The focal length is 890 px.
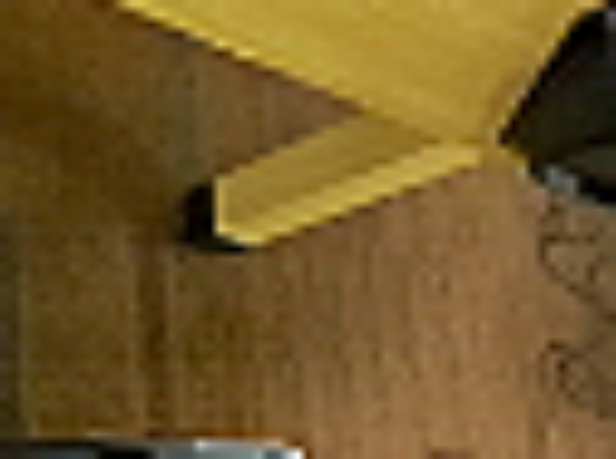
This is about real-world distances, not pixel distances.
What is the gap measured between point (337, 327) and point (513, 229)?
0.621 m

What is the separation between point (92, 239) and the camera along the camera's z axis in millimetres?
1100

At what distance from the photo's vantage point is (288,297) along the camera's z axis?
1.337 m

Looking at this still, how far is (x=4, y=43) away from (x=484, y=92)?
2.602 ft

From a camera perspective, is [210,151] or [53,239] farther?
[210,151]

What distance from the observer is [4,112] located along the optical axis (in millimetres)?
1048

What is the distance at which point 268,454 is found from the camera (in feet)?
2.846

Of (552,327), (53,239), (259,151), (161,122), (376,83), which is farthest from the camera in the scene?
(552,327)

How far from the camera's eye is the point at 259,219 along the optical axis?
1.125m

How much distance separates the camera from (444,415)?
156.8 centimetres

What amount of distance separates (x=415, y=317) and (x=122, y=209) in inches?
24.68

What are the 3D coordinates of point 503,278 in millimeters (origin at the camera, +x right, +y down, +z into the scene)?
(384, 99, 1811)

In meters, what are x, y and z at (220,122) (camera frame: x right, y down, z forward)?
(-0.132, -0.159, 1.315)

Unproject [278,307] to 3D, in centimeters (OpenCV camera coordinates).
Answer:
(-4.6, 11.7, 131.7)

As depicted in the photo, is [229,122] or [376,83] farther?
[229,122]

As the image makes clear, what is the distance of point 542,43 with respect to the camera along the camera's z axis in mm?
400

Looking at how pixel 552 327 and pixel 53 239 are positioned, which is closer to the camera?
pixel 53 239

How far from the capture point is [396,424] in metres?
1.459

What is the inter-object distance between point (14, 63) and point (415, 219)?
80.7 cm

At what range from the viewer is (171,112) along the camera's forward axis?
1.246 m

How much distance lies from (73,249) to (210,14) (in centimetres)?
76.0

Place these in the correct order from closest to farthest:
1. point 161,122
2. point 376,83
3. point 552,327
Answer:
point 376,83 < point 161,122 < point 552,327

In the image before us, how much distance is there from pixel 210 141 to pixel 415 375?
553mm
